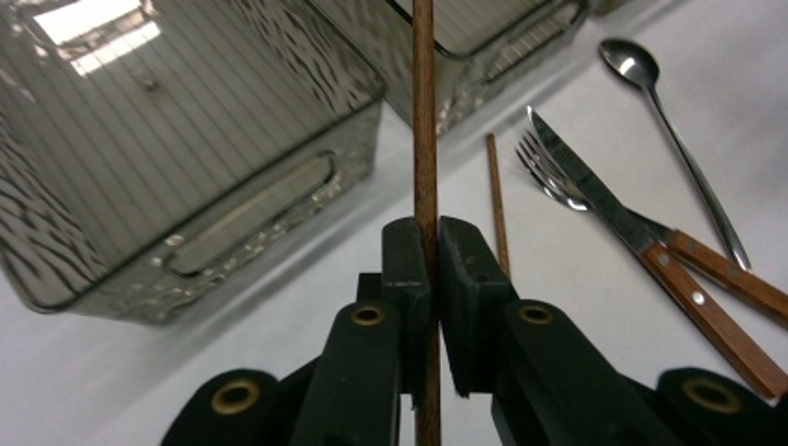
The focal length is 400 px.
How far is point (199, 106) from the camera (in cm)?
24.6
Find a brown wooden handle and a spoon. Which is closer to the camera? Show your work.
Brown wooden handle: pixel (746, 355), depth ≈ 21.3 cm
Spoon: pixel (627, 58), depth ≈ 29.0 cm
Comparison: 21.3 < 29.0
Closer to the camera: brown wooden handle
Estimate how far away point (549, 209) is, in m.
0.246
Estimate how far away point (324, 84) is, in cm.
22.8
